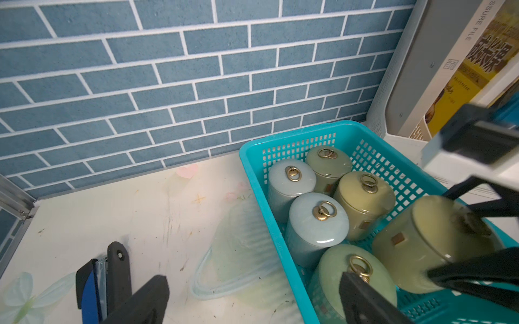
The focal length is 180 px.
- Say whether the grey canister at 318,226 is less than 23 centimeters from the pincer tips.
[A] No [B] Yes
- B
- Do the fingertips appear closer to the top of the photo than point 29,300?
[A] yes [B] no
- A
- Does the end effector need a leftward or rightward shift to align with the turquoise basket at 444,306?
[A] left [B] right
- B
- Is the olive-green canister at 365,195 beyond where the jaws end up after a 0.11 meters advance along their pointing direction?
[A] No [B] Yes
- B
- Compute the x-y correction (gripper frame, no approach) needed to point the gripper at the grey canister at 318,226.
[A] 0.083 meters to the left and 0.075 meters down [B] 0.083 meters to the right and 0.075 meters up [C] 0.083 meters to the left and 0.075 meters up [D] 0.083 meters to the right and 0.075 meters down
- D
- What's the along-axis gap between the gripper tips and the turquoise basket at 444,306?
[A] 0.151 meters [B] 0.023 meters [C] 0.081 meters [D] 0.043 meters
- C
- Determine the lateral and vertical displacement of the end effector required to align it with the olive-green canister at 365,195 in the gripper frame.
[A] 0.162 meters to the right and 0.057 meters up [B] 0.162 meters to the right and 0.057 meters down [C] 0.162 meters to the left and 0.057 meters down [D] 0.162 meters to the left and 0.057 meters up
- B
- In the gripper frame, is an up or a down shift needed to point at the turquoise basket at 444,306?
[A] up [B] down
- B
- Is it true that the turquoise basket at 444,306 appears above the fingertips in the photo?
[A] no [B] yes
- A
